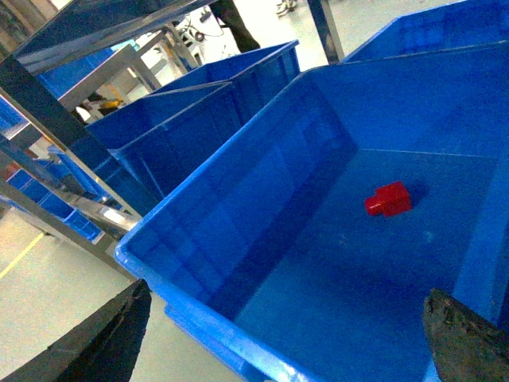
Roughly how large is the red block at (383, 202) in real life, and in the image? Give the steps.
Real size ≈ 6.1 cm
Edges: (365, 209), (409, 193)
Size in pixels = √((409 - 365)² + (209 - 193)²) = 47 px
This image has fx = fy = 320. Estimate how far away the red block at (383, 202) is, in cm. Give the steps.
Distance from the camera = focal length · real size / size in pixels = 320 · 6.1 / 47 = 41.5 cm
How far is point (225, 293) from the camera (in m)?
0.440
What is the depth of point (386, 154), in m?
0.512
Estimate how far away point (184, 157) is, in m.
0.711
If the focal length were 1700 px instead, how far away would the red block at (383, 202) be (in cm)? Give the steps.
Distance from the camera = focal length · real size / size in pixels = 1700 · 6.1 / 47 = 220.6 cm
